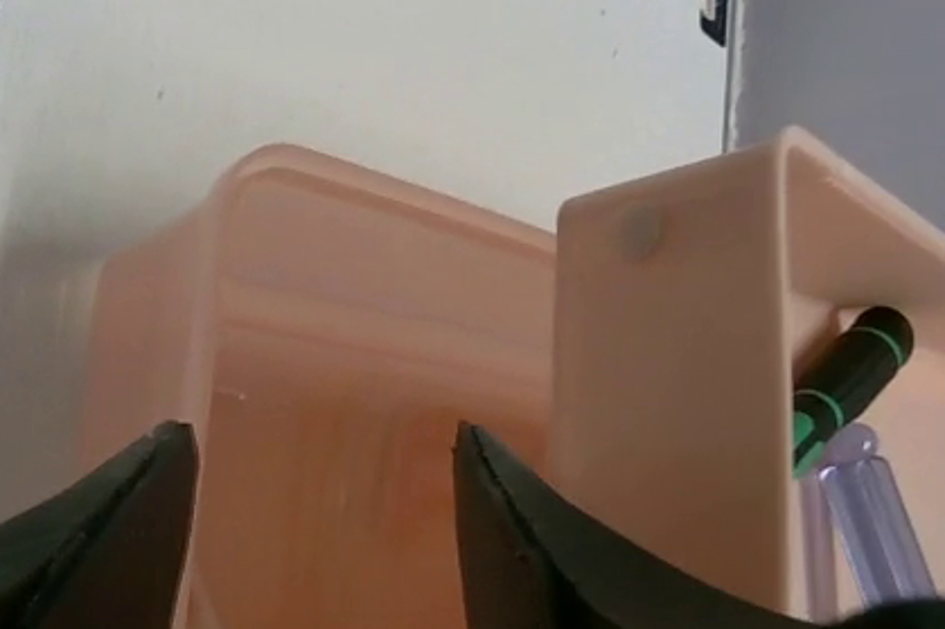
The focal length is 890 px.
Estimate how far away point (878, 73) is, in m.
0.561
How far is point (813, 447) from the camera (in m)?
0.202
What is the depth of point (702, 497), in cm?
13.8
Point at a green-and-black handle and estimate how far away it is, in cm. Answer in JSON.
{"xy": [840, 388], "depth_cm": 21.1}
